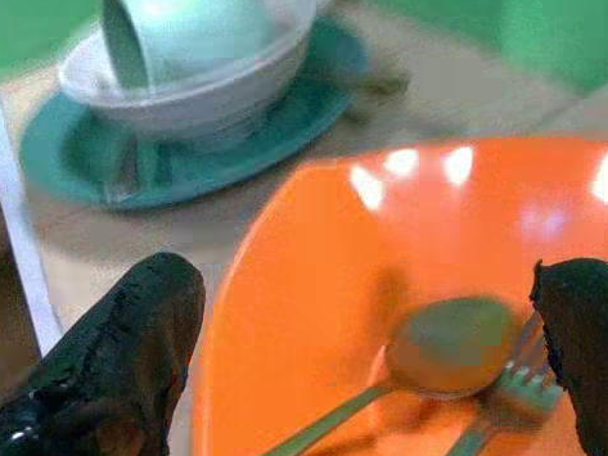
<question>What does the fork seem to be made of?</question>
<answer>Metal</answer>
<question>For this image, determine the depth of the greenish metal spoon @ 440,346.</question>
<answer>Approx. 7.4 inches.</answer>
<question>camera to the spot at 133,147 longer than camera to the orange bowl @ 350,267? Answer yes or no.</question>
<answer>Yes.</answer>
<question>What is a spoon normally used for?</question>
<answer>Eating or stirring food</answer>
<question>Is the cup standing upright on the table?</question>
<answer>No, it is tipped over in a white bowl.</answer>
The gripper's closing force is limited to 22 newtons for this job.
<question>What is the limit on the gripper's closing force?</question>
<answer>22 newtons</answer>
<question>Check which of the spot at 390,329 and the spot at 526,26 is farther from the camera.</question>
<answer>The spot at 526,26.</answer>
